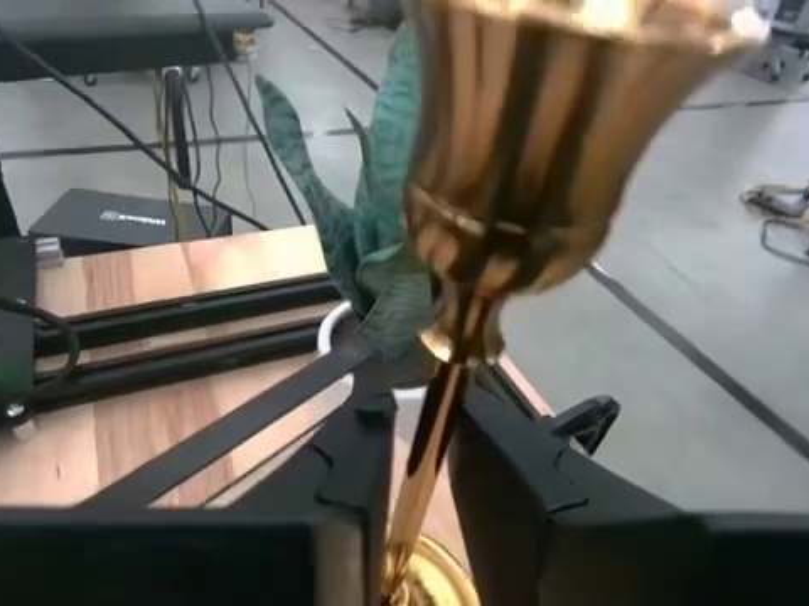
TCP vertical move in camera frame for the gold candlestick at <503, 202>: up
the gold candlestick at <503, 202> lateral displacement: right: 0.6 centimeters
